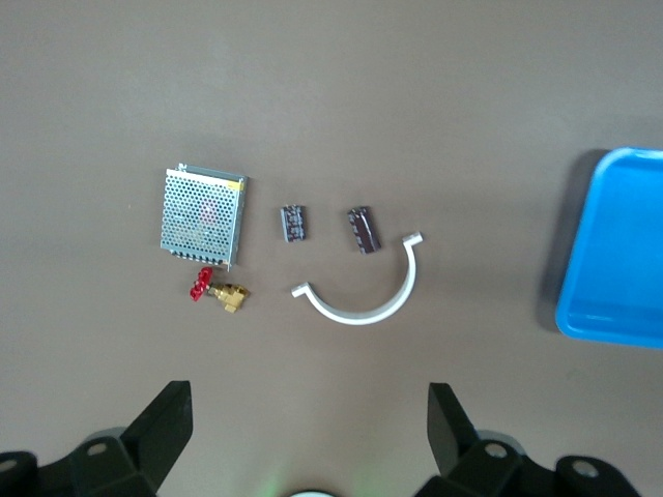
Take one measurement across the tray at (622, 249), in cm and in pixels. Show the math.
Physical size ≈ 26.3 cm
Edge pixels: (609, 153), (609, 342)
Size in the image = 342 - 153 = 189 px
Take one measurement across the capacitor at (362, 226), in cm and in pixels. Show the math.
Physical size ≈ 6.5 cm
Edge pixels: (356, 207), (371, 252)
Size in the image = √((371 - 356)² + (252 - 207)²) = 47 px
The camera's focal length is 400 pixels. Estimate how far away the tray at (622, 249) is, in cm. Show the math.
Depth = focal length · physical size / size in the image = 400 · 26.3 / 189 = 55.7 cm
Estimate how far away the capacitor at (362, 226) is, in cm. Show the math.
Depth = focal length · physical size / size in the image = 400 · 6.5 / 47 = 55.3 cm
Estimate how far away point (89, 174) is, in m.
0.56
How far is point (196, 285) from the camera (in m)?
0.56
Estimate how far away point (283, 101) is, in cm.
53.1
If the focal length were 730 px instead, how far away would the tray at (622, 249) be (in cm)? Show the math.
Depth = focal length · physical size / size in the image = 730 · 26.3 / 189 = 101.6 cm
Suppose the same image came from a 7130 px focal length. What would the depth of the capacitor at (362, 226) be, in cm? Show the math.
Depth = focal length · physical size / size in the image = 7130 · 6.5 / 47 = 986.1 cm
